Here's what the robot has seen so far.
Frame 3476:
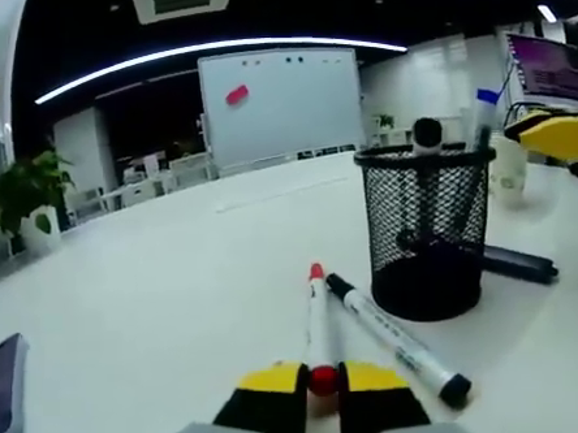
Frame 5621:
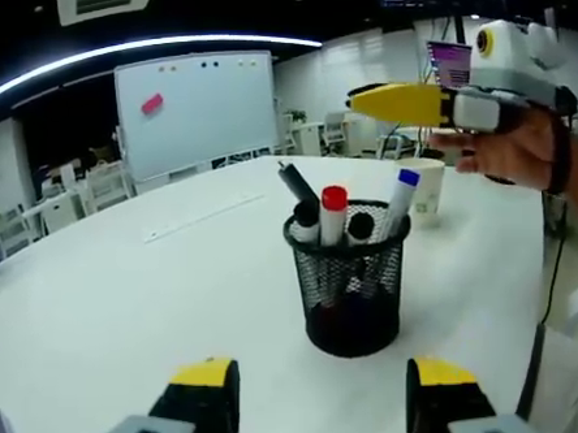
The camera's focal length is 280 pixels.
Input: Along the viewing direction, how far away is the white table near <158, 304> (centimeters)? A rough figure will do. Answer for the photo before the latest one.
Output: 23 cm
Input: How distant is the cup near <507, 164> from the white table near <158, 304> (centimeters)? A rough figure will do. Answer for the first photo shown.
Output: 41 cm
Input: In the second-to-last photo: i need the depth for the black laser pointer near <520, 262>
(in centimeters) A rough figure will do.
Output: 15 cm
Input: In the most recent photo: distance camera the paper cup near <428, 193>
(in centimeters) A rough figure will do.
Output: 34 cm
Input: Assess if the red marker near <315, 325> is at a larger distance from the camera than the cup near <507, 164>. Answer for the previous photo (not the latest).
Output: no
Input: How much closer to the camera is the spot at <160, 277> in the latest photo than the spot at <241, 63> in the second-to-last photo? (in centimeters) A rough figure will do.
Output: 89 cm
